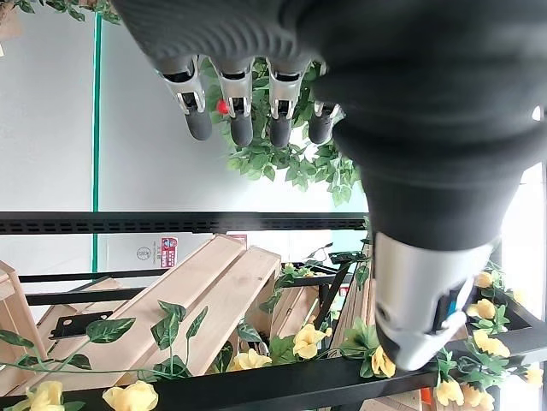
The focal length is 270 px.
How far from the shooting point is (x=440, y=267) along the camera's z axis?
6.7cm

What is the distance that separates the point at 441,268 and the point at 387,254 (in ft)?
0.04

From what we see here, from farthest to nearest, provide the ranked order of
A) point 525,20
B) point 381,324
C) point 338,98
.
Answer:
point 381,324, point 338,98, point 525,20

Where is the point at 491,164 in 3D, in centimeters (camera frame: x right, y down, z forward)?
(4.1, -1.1, 5.2)

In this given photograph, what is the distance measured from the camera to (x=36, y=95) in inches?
45.35

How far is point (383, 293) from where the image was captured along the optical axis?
82mm

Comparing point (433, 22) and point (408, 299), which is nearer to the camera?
point (433, 22)

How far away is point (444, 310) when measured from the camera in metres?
0.07

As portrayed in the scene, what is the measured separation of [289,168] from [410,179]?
912mm

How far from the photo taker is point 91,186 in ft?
4.06

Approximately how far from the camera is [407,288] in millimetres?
73

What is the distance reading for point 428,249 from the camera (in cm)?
6.6

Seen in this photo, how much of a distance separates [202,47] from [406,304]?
95 millimetres

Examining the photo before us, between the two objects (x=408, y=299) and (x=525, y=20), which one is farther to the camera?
(x=408, y=299)

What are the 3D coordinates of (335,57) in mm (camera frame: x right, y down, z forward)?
(12, -35, 57)

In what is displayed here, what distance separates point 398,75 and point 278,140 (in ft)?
0.52

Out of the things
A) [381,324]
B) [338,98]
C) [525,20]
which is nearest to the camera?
[525,20]

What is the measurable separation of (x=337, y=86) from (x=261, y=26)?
27 mm

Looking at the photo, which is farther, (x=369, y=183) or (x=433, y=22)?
(x=369, y=183)

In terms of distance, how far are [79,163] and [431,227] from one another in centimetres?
152.1

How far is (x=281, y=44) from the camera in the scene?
0.232 ft

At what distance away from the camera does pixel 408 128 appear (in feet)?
0.18

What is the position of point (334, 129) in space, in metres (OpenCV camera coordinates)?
(0.014, -0.023, 0.068)
